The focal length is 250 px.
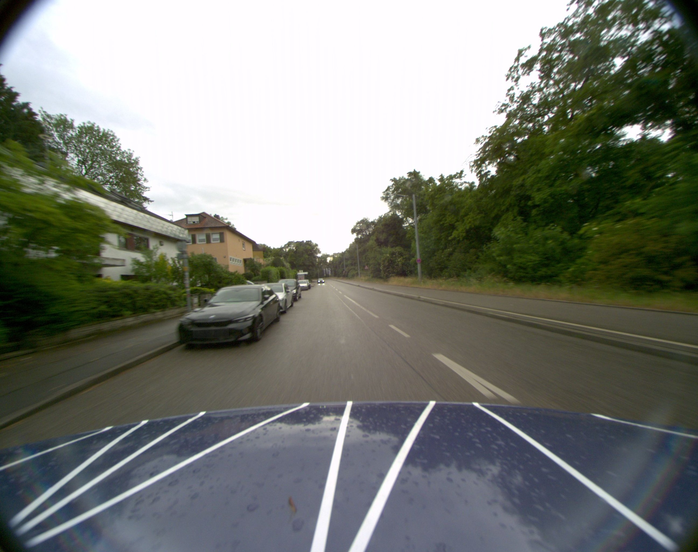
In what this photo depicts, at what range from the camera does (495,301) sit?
1104 cm

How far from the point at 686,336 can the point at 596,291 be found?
5732 mm

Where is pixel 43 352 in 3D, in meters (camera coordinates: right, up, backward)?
(-7.26, -1.73, -5.79)

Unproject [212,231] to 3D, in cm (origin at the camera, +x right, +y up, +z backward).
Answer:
(-1761, 600, -3142)

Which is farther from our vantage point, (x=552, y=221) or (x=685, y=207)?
(x=552, y=221)

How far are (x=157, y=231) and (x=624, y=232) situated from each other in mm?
25664

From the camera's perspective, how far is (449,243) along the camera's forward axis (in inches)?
929

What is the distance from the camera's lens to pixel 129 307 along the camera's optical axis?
842 centimetres

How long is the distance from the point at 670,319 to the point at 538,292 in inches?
171

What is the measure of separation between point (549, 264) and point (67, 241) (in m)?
19.3

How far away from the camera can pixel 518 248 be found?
13058mm

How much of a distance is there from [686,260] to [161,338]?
15.6 metres

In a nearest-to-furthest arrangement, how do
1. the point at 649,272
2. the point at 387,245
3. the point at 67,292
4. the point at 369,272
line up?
the point at 67,292 < the point at 649,272 < the point at 387,245 < the point at 369,272

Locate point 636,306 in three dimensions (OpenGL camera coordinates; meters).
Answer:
(8.35, -0.81, -7.14)

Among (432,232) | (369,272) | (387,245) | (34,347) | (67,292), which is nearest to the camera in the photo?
(34,347)

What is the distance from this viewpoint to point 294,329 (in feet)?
26.9

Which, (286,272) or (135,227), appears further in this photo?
(286,272)

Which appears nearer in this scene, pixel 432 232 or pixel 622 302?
pixel 622 302

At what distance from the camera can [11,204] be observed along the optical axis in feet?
17.5

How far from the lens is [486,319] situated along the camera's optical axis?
26.8 feet

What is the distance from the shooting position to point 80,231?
24.9 feet

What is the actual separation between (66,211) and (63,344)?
3438 mm

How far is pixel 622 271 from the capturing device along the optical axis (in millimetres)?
8308
